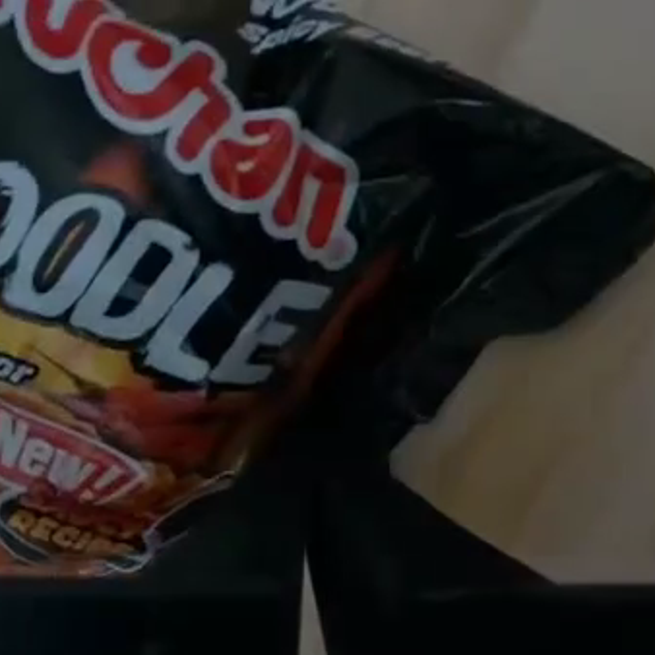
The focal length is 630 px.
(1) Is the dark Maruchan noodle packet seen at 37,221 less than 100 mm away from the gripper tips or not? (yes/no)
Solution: Yes
